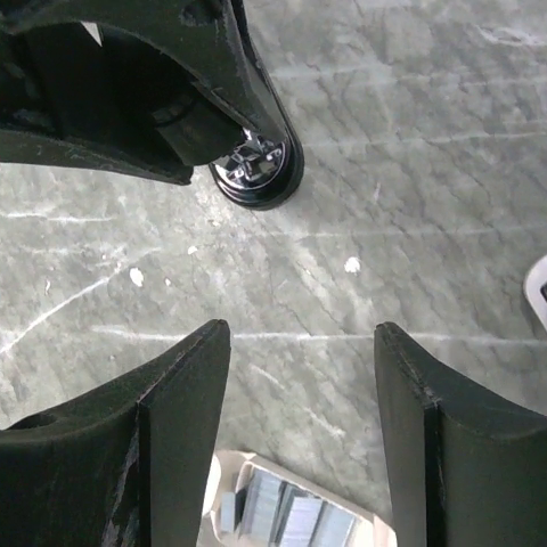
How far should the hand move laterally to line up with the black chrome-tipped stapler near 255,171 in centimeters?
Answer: Left: 2 centimetres.
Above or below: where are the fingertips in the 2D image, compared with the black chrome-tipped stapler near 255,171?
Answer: Below.
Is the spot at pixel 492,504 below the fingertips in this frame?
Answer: Yes.
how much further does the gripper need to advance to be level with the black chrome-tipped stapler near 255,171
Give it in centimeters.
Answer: 7 centimetres.
